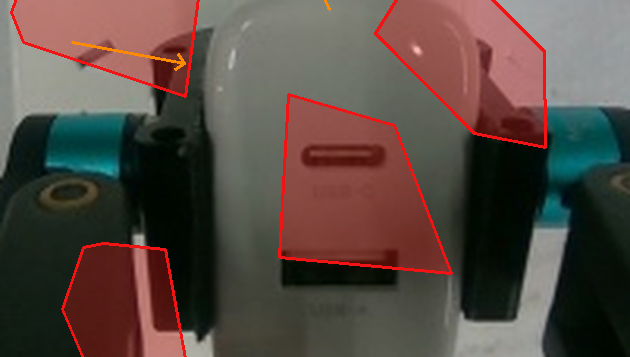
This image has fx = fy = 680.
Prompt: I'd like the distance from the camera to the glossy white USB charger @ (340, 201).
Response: 85 millimetres

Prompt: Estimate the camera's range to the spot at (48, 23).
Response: 122 millimetres

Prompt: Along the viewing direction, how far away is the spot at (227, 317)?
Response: 90 millimetres

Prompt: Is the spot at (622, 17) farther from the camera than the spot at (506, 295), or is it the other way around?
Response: The spot at (622, 17)

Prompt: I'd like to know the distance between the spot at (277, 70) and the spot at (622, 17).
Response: 110 millimetres

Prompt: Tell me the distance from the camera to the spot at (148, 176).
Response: 79 millimetres

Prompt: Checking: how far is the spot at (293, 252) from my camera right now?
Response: 87 millimetres

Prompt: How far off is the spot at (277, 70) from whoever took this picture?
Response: 80 millimetres

